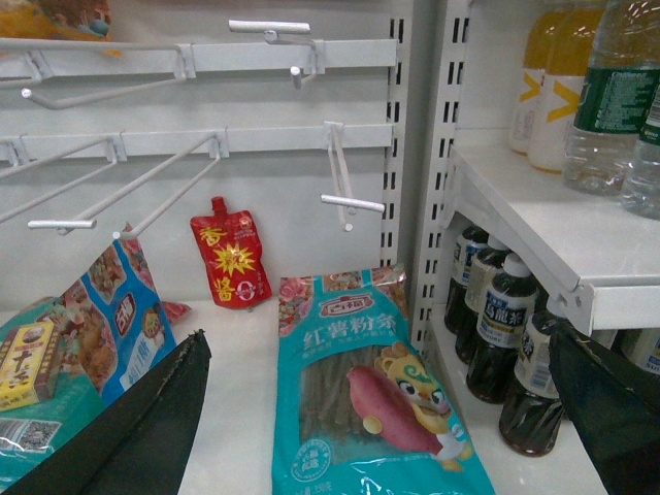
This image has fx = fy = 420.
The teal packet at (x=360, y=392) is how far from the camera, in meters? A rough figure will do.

It's about 0.44m away.

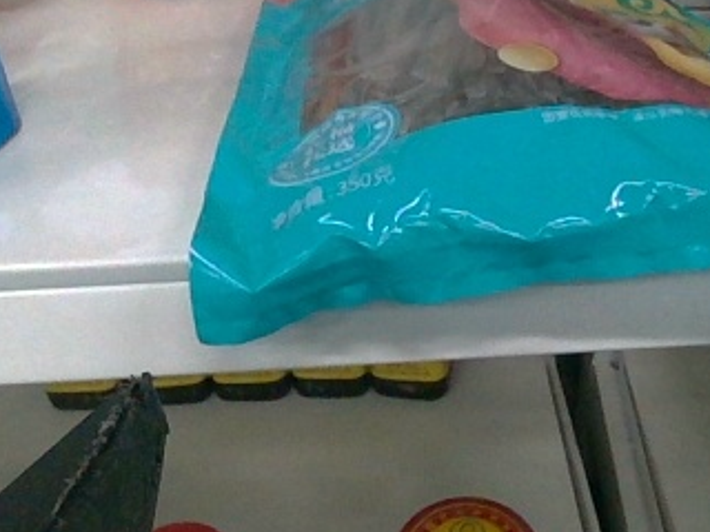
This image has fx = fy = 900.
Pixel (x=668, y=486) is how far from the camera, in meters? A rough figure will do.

It's about 0.58m away.

